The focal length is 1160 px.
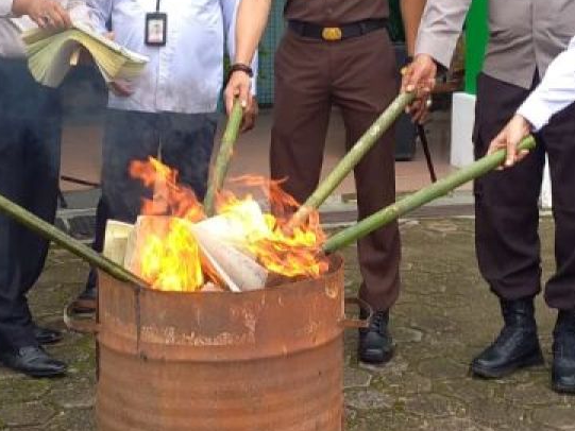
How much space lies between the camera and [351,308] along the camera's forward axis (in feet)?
17.6

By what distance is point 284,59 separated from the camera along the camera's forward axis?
4.86 meters

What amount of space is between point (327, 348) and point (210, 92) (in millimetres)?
1967

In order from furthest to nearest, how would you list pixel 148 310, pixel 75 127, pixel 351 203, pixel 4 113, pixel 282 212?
pixel 75 127, pixel 351 203, pixel 4 113, pixel 282 212, pixel 148 310

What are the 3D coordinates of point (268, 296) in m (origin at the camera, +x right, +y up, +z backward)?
(-0.05, -0.23, -3.26)

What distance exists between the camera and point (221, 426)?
336 centimetres

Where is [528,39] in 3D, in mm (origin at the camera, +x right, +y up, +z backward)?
(934, 681, -4434)

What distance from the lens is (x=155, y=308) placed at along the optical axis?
10.8 ft

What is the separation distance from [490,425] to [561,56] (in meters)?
1.36

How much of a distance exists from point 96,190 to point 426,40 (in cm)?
354

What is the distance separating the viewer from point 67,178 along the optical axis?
710cm

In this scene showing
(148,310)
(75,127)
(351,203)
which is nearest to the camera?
(148,310)

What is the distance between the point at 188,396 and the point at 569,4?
2160 mm

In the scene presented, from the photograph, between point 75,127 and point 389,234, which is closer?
point 389,234

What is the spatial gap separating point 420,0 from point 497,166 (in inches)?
56.6

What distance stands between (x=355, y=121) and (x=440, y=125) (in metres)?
4.92

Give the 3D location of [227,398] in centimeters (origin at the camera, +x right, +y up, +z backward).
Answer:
(-17, -52, -334)

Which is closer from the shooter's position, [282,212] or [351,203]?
[282,212]

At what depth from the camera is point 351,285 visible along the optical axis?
5792 mm

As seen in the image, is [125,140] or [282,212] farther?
[125,140]

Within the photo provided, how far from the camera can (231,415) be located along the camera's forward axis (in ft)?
11.0

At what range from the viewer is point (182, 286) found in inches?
136

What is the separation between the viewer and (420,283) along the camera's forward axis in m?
5.87
